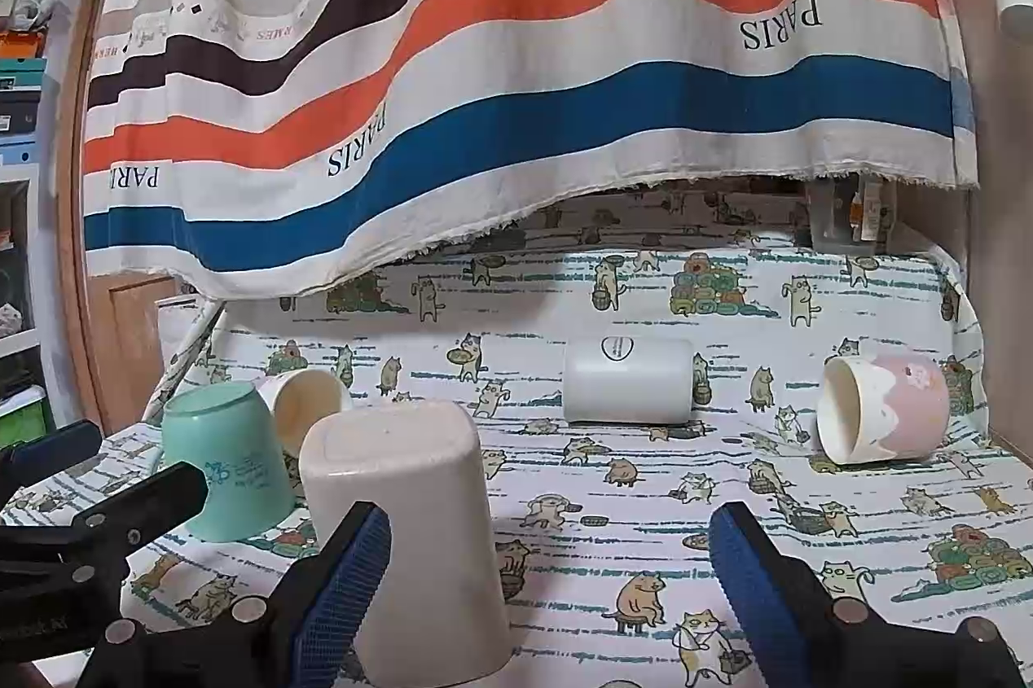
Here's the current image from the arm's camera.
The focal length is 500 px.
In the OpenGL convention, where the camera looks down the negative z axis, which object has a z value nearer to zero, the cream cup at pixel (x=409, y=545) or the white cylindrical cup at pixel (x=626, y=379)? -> The cream cup.
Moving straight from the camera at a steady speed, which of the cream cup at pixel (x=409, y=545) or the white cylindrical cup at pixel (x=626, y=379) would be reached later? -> The white cylindrical cup.
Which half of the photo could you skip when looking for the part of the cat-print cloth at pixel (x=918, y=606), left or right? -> Left.
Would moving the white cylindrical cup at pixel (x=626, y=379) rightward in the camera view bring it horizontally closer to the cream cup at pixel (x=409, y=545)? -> No.
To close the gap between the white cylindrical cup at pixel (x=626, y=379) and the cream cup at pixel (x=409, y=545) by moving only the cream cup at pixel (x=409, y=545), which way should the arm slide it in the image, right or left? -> Right.
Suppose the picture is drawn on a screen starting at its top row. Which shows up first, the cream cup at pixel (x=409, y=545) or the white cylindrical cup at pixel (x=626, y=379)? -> The white cylindrical cup.
